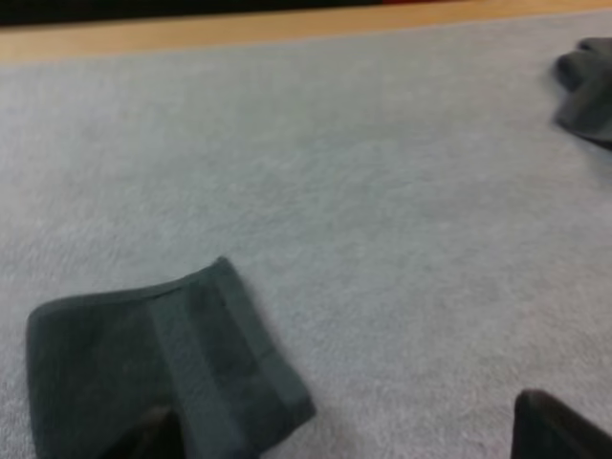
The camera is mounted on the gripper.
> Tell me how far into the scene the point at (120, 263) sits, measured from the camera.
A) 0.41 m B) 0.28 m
A
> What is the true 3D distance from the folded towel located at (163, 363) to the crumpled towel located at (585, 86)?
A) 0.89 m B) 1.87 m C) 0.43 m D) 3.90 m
C
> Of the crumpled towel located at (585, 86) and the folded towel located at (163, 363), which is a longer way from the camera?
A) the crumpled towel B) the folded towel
A
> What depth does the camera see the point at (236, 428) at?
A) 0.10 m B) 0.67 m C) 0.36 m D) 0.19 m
C
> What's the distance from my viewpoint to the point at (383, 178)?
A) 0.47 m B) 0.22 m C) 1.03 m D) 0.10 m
A
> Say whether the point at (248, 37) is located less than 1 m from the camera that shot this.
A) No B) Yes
B
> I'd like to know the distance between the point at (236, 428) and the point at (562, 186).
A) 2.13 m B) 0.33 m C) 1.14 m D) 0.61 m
B
